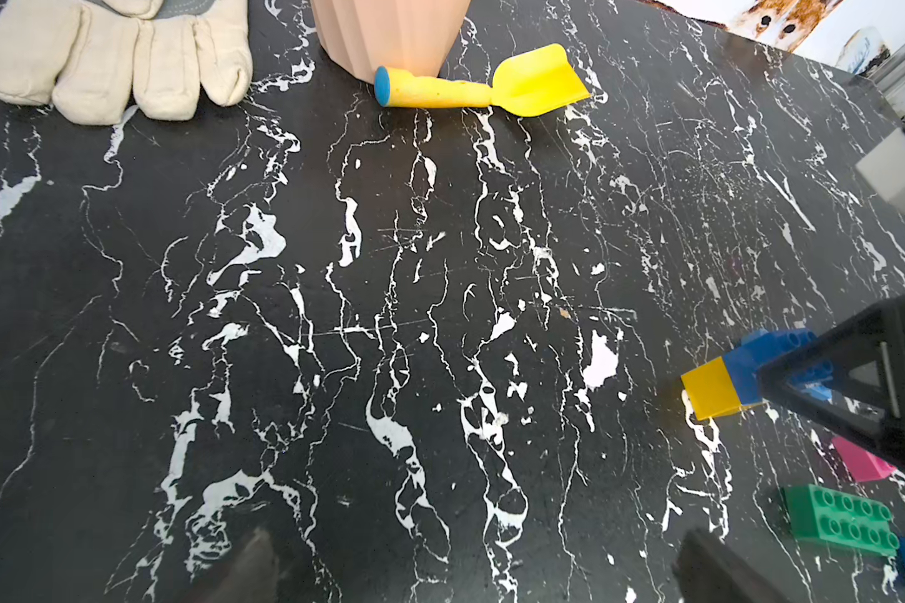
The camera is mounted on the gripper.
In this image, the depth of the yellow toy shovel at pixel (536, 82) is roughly 0.390 m.
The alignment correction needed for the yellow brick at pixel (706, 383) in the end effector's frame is 0.155 m right and 0.080 m down.
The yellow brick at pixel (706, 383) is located 0.246 m from the end effector's fingertips.
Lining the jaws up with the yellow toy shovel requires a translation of 0.053 m right and 0.094 m up.
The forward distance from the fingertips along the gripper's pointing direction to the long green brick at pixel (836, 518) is 0.126 m.
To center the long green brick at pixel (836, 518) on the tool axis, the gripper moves 0.234 m right and 0.147 m down.
